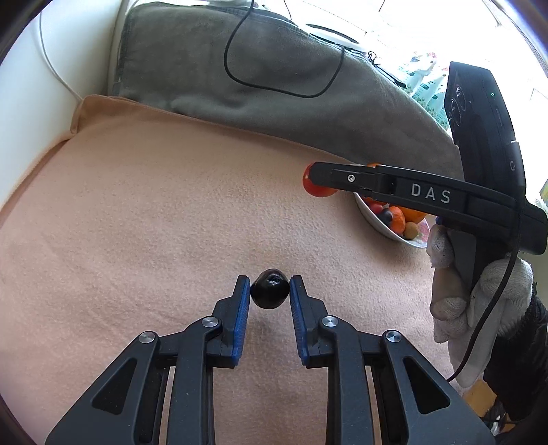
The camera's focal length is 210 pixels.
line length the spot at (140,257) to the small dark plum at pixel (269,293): 0.10m.
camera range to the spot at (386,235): 0.24m.
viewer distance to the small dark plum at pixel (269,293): 0.11m.
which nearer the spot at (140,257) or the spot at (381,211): The spot at (140,257).
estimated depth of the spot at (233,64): 0.22m.
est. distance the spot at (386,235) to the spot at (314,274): 0.13m.
